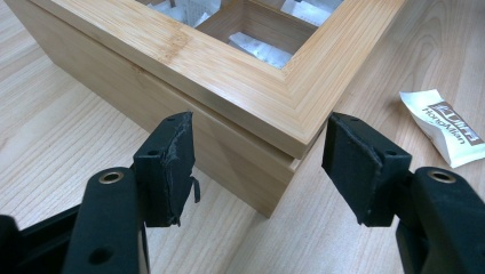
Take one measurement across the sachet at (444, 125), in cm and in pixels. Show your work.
Real size ≈ 6.7 cm
Endpoints: (417, 91), (473, 161)
Apparent size = √((473 - 417)² + (161 - 91)²) = 90 px
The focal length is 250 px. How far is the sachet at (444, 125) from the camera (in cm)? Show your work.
Depth = focal length × real size / apparent size = 250 × 6.7 / 90 = 18.6 cm
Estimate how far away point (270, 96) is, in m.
0.087
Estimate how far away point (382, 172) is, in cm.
6.7
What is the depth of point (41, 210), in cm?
15.2
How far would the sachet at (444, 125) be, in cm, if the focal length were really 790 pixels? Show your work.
Depth = focal length × real size / apparent size = 790 × 6.7 / 90 = 58.8 cm
